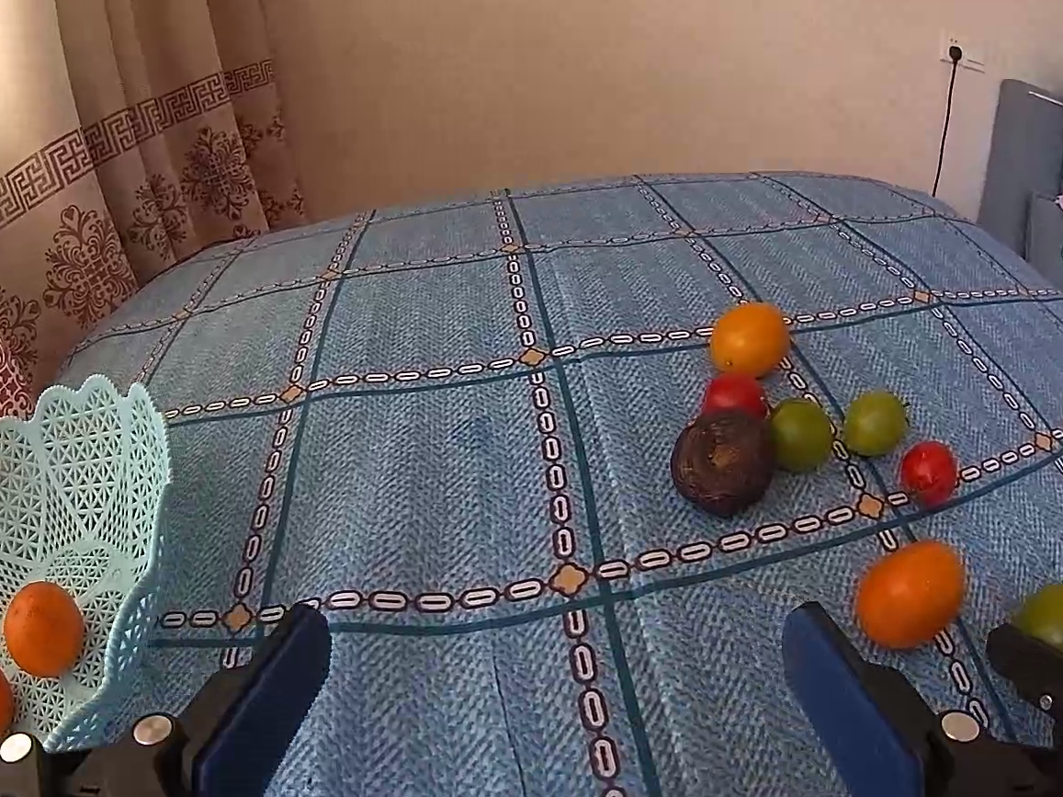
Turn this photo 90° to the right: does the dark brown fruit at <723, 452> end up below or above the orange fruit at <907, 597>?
above
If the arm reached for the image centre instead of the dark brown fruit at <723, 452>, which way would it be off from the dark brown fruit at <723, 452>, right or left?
left
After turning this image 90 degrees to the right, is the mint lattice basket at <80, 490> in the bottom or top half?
top
